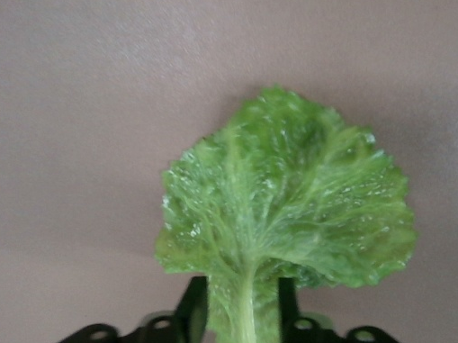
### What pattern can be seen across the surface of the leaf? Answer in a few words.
Pale branching veins

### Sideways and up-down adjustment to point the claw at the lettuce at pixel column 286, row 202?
right by 2.2 cm, then up by 4.9 cm

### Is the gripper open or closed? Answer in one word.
Open

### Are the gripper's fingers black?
Yes, the gripper's fingers are black.

